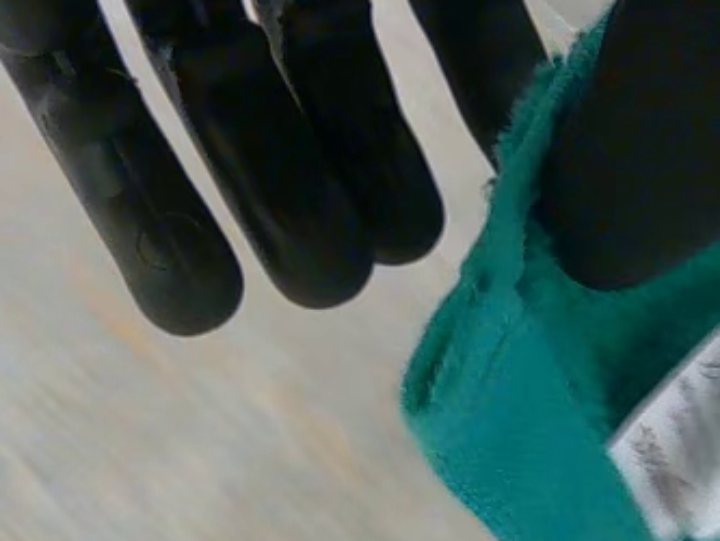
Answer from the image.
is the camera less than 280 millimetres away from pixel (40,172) No.
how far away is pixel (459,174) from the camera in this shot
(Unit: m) About 0.566 metres from the camera.
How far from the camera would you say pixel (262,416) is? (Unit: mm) It's roughly 555 millimetres from the lens.
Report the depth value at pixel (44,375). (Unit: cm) Roughly 58.5 centimetres from the viewpoint.
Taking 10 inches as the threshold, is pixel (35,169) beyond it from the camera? Yes.
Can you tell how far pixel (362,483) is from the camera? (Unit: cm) I'd estimate 53.4 centimetres.
